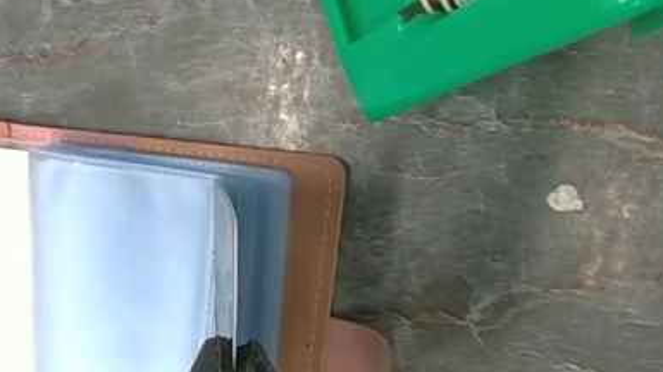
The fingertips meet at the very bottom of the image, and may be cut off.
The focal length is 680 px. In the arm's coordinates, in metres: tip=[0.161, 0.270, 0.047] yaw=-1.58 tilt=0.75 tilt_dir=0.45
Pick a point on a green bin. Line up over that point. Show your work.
Green bin: pixel (384, 50)
Where the gripper would land: (279, 320)
Error right in the image ≈ 0.033 m
Error up in the image ≈ 0.062 m
Image right, in the arm's axes = (cos(yaw), sin(yaw)) = (cos(-1.58), sin(-1.58)) = (-0.009, -1.000)
Image up, in the arm's axes = (-sin(yaw), cos(yaw)) = (1.000, -0.009)
Move = error right · image right + error up · image up = 0.033 · (-0.009, -1.000) + 0.062 · (1.000, -0.009) = (0.062, -0.034) m
Target = tip + move = (0.161, 0.270) + (0.062, -0.034) = (0.223, 0.236) m
Length of the move = √(0.062² + (-0.034)²) = 0.071 m
Already lined up (within 0.02 m)? 0.071 ≥ 0.02, so no
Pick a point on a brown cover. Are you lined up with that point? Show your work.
Brown cover: pixel (316, 276)
Where the gripper would land: (279, 320)
Error right in the image ≈ 0.009 m
Error up in the image ≈ 0.011 m
Image right, in the arm's axes = (cos(yaw), sin(yaw)) = (cos(-1.58), sin(-1.58)) = (-0.009, -1.000)
Image up, in the arm's axes = (-sin(yaw), cos(yaw)) = (1.000, -0.009)
Move = error right · image right + error up · image up = 0.009 · (-0.009, -1.000) + 0.011 · (1.000, -0.009) = (0.011, -0.009) m
Target = tip + move = (0.161, 0.270) + (0.011, -0.009) = (0.172, 0.261) m
Length of the move = √(0.011² + (-0.009)²) = 0.014 m
Lined up (within 0.02 m)? 0.014 < 0.02, so yes
